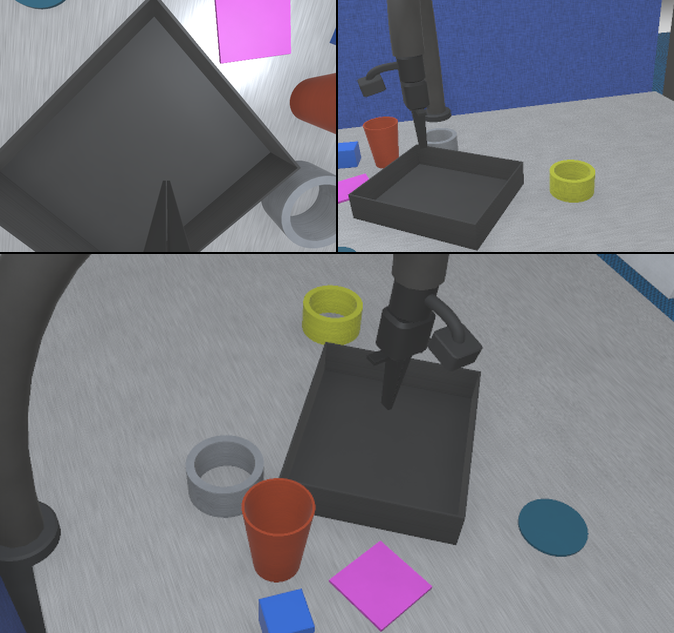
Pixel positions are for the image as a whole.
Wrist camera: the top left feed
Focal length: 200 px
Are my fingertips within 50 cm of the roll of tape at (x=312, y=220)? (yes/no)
Yes.
